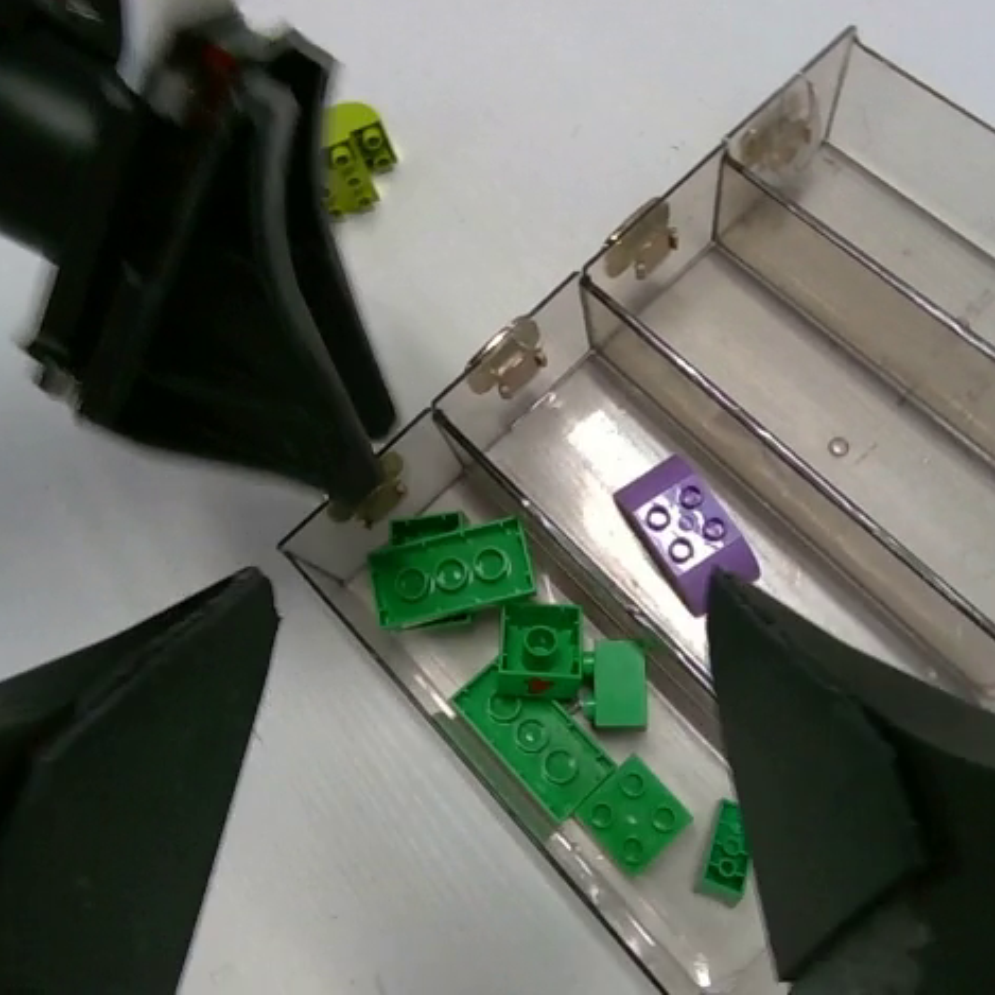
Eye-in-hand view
- To keep a napkin apart from the purple lego seen at (682, 522), which side of the photo, right or left, should it be placed on?
- Left.
- If a robot misplaced the green brick seen at (431, 580) onto the purple lego seen at (682, 522)'s location, which direction in the image fixes it, right or left?
- Left.
- Cutting the photo along a vertical line between the green brick seen at (431, 580) and the green lego seen at (635, 815), which half, right or left, would the green lego seen at (635, 815) end up in?
- Right.
- If you read the image row by row starting at the bottom edge, which of the green lego seen at (635, 815) or the purple lego seen at (682, 522) comes up first?
- The green lego.
